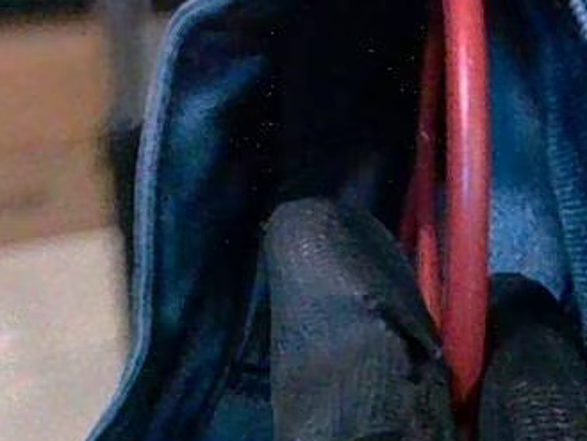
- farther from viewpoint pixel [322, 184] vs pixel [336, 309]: pixel [322, 184]
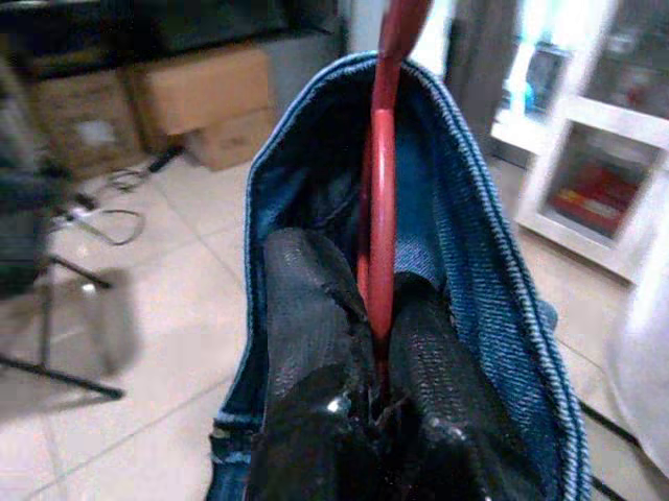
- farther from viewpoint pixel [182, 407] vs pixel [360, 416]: pixel [182, 407]
